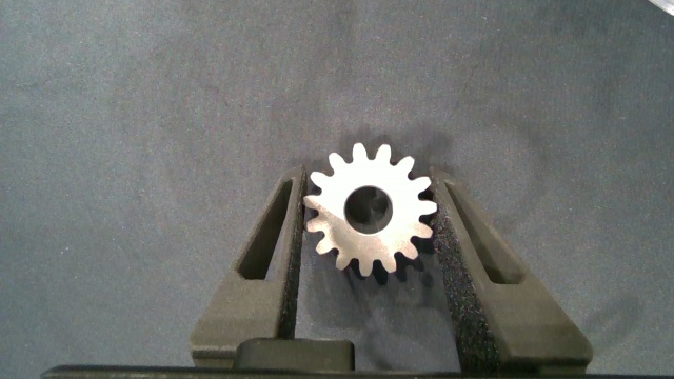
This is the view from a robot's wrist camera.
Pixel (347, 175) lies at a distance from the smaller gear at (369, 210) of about 1.8 cm.
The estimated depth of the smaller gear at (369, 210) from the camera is 12.5 cm.
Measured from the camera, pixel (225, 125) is 13.1 cm away.
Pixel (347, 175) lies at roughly 11.6 cm from the camera.
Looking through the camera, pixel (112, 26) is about 12.9 cm away.
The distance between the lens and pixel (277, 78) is 12.8 cm.
